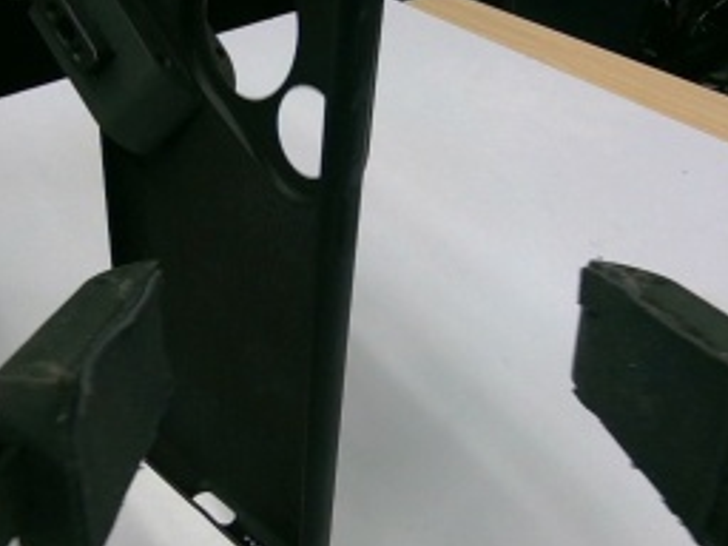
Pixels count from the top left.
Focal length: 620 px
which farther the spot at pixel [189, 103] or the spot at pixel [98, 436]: the spot at pixel [189, 103]
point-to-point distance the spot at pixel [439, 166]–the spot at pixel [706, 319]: 31.0 cm
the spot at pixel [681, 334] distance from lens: 7.7 cm
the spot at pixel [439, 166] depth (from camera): 38.2 cm
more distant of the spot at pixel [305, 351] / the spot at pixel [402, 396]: the spot at pixel [402, 396]
